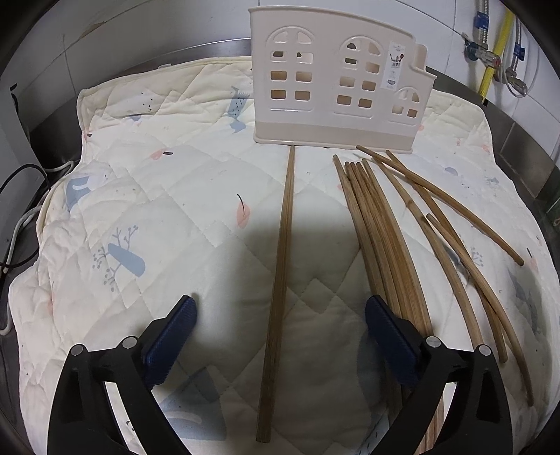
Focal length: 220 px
[request] In this picture, how far from the camera is the point at 347,231? A rough figure will do.
[reply] about 14 cm
[request] Compute the depth of the point at 186,75 in camera coordinates. A rough figure will do.
[reply] about 19 cm
[request] Which has more distance from the camera: the point at 230,89 or the point at 329,163?
[reply] the point at 230,89
[request] What's the distance between the point at 235,175 and the point at 119,155? A rough figure will do.
[reply] about 17 cm
